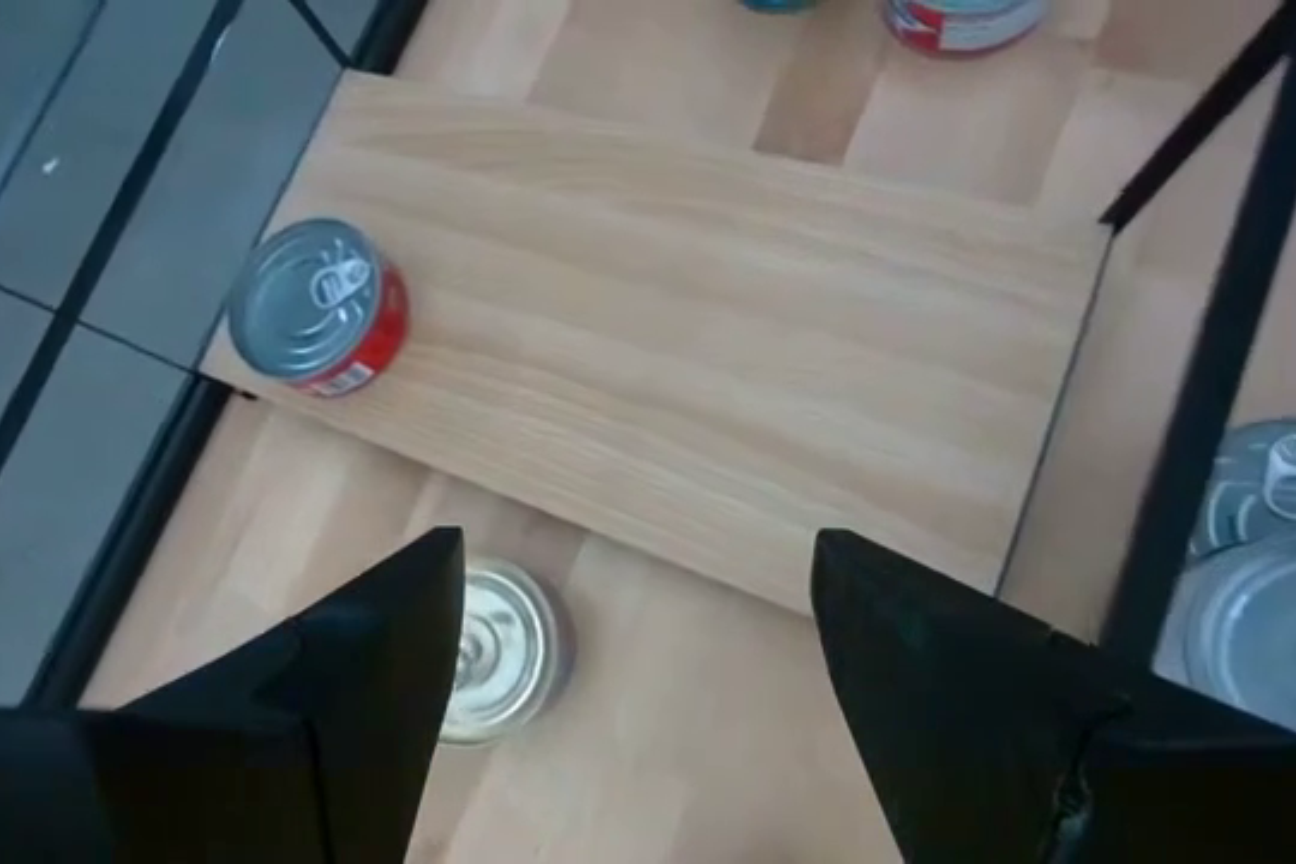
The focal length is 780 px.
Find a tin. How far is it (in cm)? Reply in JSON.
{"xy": [320, 296], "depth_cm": 37.9}
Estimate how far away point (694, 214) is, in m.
0.373
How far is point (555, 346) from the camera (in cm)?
37.6
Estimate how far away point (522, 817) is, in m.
0.366
